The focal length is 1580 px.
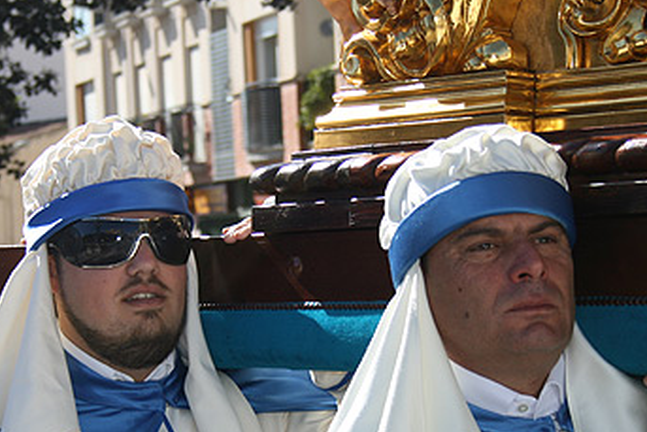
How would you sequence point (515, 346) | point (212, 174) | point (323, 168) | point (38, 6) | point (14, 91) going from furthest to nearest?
point (212, 174)
point (14, 91)
point (38, 6)
point (323, 168)
point (515, 346)

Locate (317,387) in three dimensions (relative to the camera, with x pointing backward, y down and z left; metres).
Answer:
(-4.00, 0.43, 0.01)

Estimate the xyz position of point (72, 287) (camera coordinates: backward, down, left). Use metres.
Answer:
(-3.92, 0.18, 0.62)

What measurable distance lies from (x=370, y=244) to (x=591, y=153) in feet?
1.92

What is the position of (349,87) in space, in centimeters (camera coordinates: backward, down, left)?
(-373, -30, -6)

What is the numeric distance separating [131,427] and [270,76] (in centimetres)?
2401

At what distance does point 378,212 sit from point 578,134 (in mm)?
456

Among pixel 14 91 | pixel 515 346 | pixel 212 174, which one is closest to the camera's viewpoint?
pixel 515 346

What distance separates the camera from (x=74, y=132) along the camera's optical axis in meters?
4.02

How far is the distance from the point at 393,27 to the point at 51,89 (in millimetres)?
12032

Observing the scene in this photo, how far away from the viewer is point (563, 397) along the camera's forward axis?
305 cm

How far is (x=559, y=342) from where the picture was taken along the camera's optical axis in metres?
2.88

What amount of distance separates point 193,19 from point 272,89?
2.91 metres

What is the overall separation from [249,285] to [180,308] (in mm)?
227

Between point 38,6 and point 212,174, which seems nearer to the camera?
point 38,6

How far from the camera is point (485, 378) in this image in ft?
9.97

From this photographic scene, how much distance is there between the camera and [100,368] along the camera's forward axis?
3.93m

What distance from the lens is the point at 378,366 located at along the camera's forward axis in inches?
113

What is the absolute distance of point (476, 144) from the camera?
294 cm

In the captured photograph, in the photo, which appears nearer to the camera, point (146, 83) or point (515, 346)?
point (515, 346)

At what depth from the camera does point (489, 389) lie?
3034 millimetres

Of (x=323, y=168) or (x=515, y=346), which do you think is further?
(x=323, y=168)

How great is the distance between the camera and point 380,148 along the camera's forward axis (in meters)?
3.52
